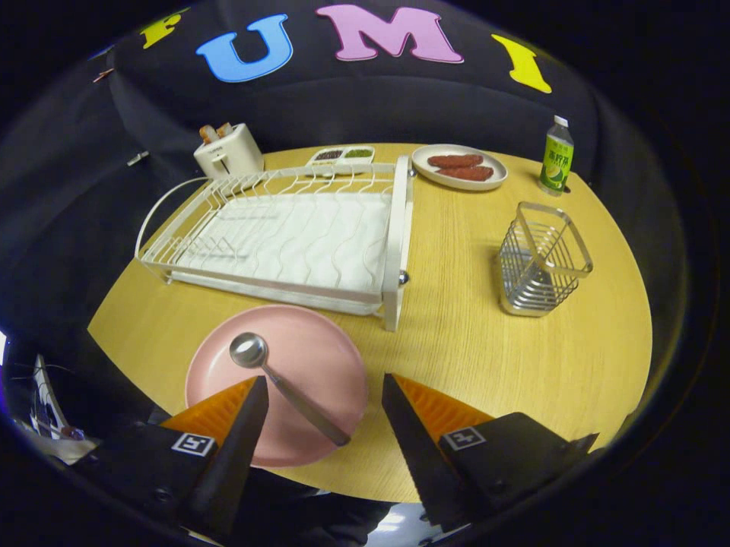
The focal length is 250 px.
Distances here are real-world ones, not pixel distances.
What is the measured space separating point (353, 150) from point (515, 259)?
482mm

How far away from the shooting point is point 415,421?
90 millimetres

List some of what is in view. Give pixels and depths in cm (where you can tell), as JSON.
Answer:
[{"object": "green-labelled bottle", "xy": [557, 156]}, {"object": "pink plate", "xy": [318, 357], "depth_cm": 23.6}, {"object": "spoon", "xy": [280, 384], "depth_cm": 21.6}, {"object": "wire basket", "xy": [543, 258]}, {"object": "white dish rack", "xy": [288, 235], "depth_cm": 35.7}, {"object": "wooden bench", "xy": [478, 365], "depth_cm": 21.3}]

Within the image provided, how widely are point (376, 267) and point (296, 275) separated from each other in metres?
0.099

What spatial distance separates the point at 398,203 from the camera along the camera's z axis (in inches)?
8.12

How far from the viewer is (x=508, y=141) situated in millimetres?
555

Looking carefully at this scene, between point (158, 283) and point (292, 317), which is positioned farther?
point (158, 283)

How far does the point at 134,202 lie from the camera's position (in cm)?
58.4

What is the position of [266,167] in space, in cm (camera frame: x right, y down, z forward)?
(-25.4, -33.6, 58.3)

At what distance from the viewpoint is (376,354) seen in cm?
23.5

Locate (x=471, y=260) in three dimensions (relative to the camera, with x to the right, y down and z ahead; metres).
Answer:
(0.137, -0.019, 0.301)

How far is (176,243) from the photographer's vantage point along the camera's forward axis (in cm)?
40.8

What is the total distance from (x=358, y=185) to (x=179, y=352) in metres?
0.428

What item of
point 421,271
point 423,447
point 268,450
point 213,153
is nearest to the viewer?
point 423,447

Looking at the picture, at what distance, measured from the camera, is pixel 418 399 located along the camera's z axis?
0.358 ft

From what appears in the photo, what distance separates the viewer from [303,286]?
0.729ft

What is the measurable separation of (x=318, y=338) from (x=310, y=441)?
4.85 inches

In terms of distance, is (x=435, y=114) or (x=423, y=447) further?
(x=435, y=114)
